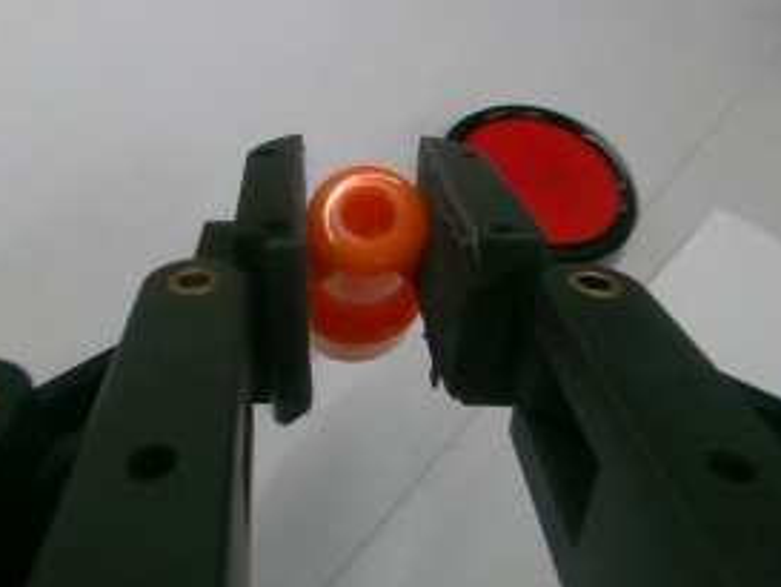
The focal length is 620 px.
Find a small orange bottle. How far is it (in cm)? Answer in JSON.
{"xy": [364, 207], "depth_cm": 10.5}
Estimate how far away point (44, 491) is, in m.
0.064
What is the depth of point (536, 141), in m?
0.219
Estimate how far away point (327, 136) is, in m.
0.228
